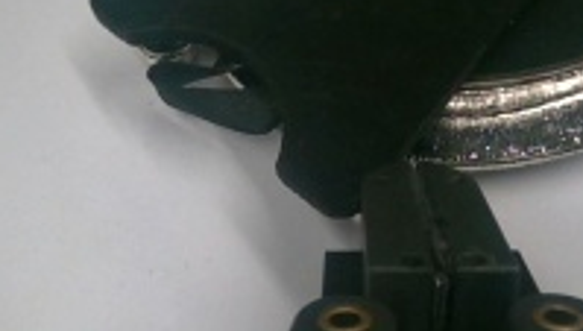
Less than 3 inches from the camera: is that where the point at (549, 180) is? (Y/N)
N.
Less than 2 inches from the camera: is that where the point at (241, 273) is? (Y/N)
N.
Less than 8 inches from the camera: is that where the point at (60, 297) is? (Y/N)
Y.
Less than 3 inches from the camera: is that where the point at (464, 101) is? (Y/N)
N.
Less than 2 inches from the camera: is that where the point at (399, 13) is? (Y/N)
N.
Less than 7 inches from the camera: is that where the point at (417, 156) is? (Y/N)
Y.
